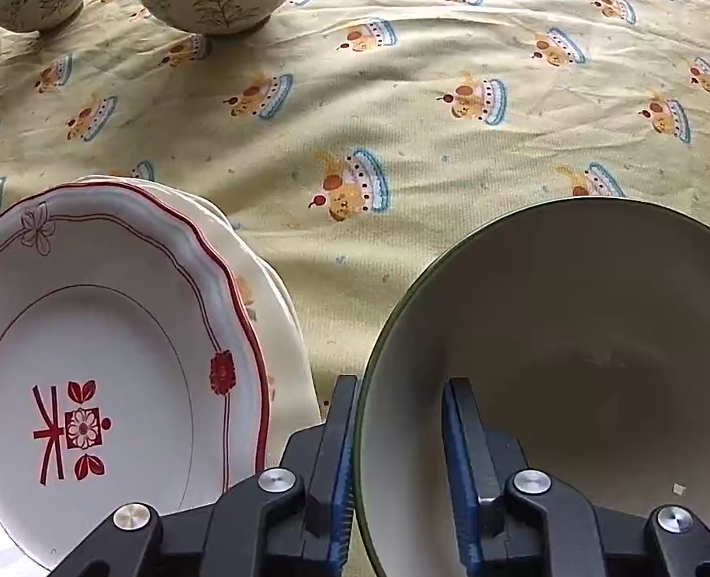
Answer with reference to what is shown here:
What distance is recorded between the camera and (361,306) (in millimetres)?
191

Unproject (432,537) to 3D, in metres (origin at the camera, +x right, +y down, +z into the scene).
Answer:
(0.017, 0.058, 0.100)

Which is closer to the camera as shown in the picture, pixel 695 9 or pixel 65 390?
pixel 65 390

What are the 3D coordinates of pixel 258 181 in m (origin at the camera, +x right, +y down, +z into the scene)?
(-0.045, -0.049, 0.215)

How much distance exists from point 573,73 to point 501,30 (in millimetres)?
54

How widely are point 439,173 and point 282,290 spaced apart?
102 mm

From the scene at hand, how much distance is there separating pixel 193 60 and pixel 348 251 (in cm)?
17.2

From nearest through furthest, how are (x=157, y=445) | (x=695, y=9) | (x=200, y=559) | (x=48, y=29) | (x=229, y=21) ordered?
(x=200, y=559)
(x=157, y=445)
(x=229, y=21)
(x=695, y=9)
(x=48, y=29)

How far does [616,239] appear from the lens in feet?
0.38

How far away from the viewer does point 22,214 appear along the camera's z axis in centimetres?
16.1

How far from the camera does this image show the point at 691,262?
108 mm

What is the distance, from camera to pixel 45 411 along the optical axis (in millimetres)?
156

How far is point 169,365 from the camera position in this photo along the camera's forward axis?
0.16 m

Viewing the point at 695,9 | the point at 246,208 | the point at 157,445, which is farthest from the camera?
the point at 695,9

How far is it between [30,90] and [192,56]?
14.1cm

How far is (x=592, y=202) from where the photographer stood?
11.2 centimetres

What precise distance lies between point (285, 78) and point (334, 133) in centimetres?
5.5

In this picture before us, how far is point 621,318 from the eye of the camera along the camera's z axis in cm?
12.2

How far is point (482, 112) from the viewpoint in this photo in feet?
0.76

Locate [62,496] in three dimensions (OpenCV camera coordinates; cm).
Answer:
(-11.2, 7.8, 14.3)

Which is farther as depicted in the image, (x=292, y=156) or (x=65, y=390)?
(x=292, y=156)

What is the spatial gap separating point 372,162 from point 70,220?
0.451 feet

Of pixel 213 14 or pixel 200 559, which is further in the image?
pixel 213 14
